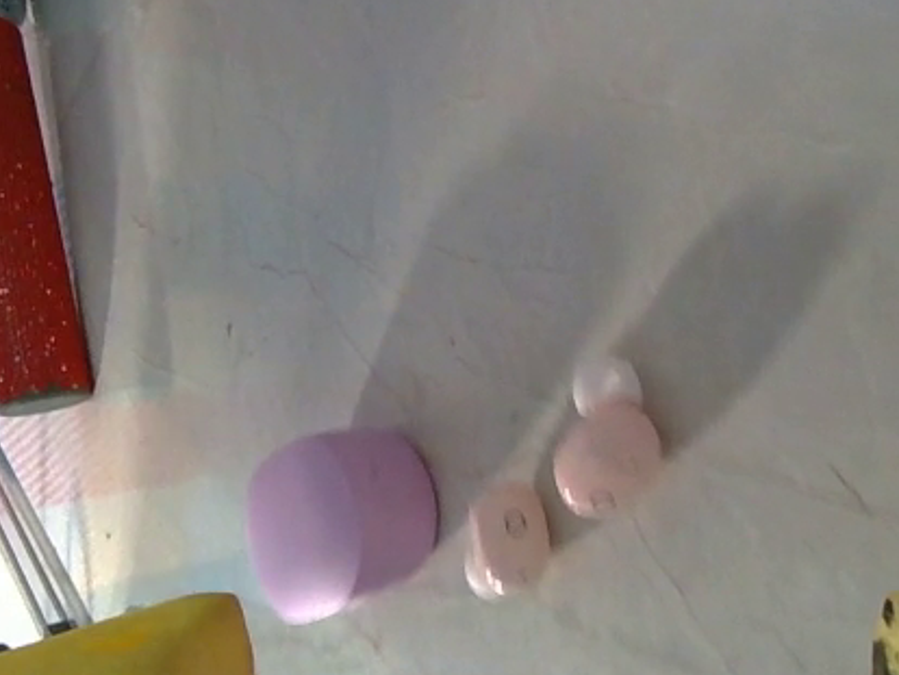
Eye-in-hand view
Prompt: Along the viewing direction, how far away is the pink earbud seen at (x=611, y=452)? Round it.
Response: 15cm

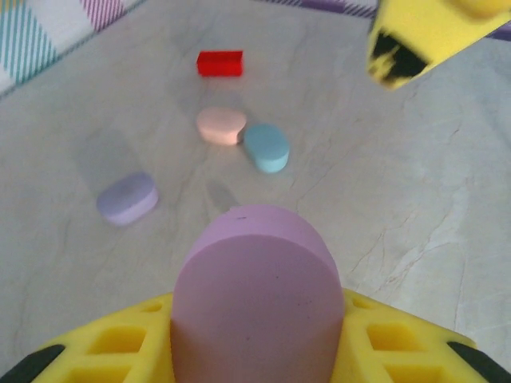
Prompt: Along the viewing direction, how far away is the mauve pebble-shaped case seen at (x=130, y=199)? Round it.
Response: 30cm

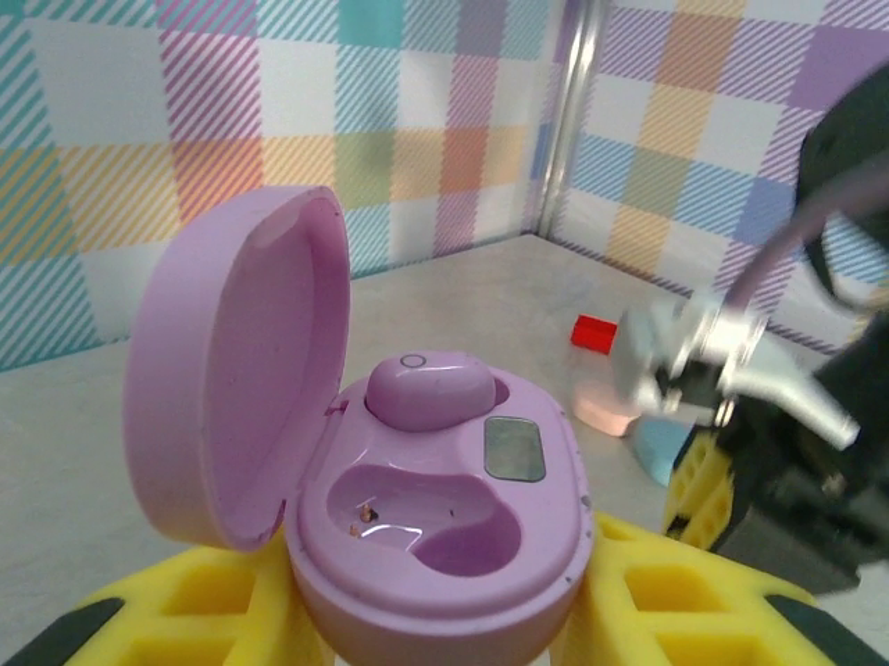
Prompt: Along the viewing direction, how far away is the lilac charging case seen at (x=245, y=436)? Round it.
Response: 7cm

